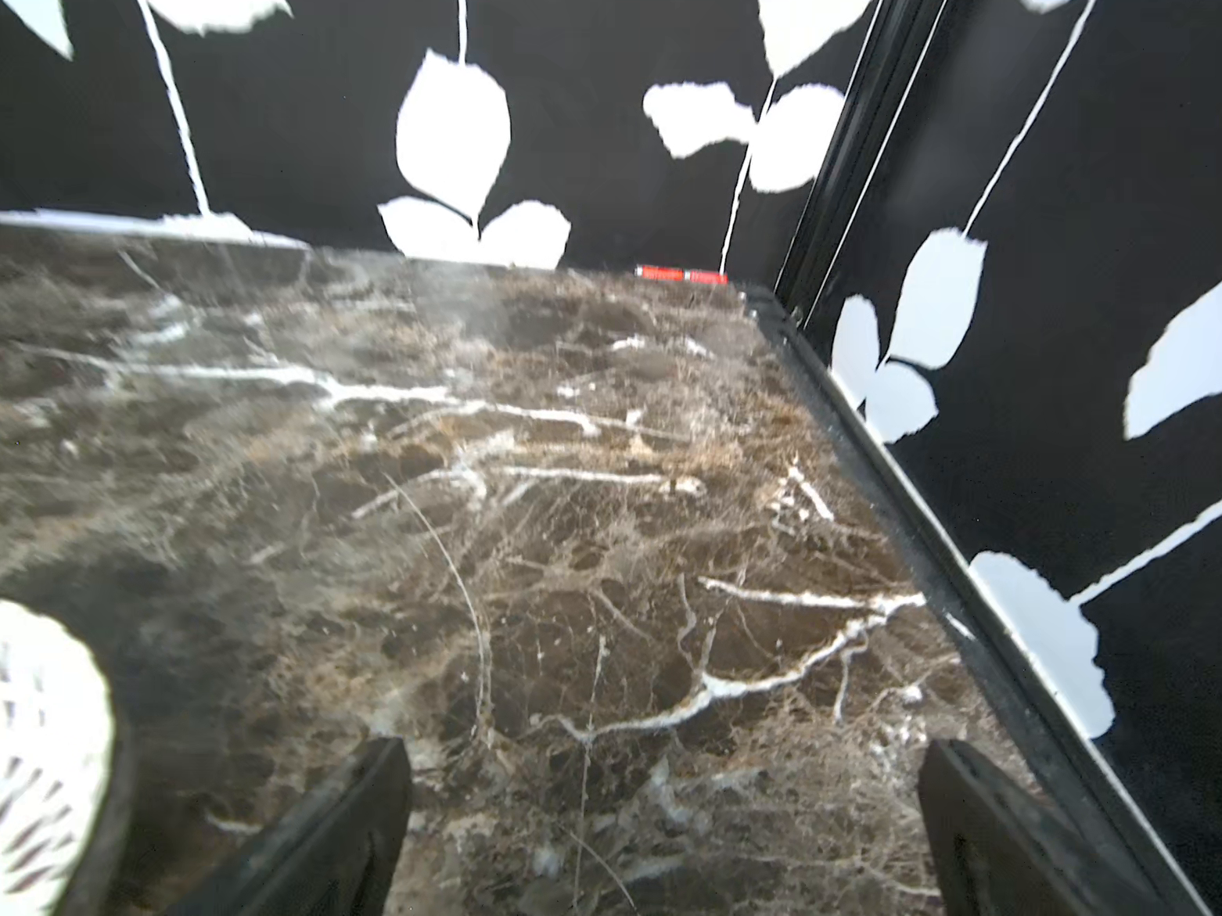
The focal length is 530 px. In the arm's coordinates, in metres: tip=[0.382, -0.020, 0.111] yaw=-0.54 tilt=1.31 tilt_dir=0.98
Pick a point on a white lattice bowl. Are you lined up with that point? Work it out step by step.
White lattice bowl: at (31, 728)
Where the gripper would land if it went straight down: (601, 896)
Gap right in the picture ≈ -0.133 m
Gap up in the picture ≈ 0.011 m
Picture right, in the arm's axes = (cos(yaw), sin(yaw)) = (cos(-0.54), sin(-0.54)) = (0.858, -0.514)
Picture up, in the arm's axes = (-sin(yaw), cos(yaw)) = (0.514, 0.858)
Move = gap right × picture right + gap up × picture up = -0.133 × (0.858, -0.514) + 0.011 × (0.514, 0.858) = (-0.108, 0.078) m
Target = tip + move = (0.382, -0.020) + (-0.108, 0.078) = (0.274, 0.058) m
Length of the move = √((-0.108)² + 0.078²) = 0.133 m
Lined up (within 0.02 m)? 0.133 ≥ 0.02, so no
